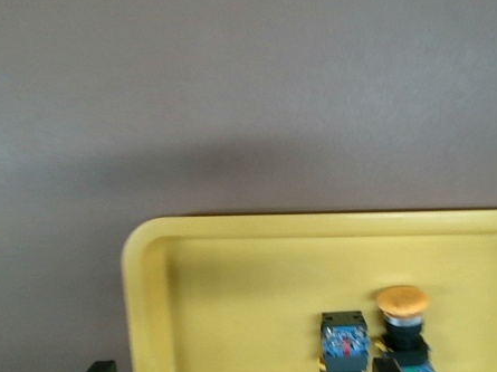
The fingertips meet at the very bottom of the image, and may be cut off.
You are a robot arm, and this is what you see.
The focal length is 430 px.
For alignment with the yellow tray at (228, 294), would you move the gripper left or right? Left.
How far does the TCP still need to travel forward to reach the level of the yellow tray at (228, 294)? 0.196 m.
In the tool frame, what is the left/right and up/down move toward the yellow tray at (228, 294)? 0.026 m to the left, then 0.034 m down.
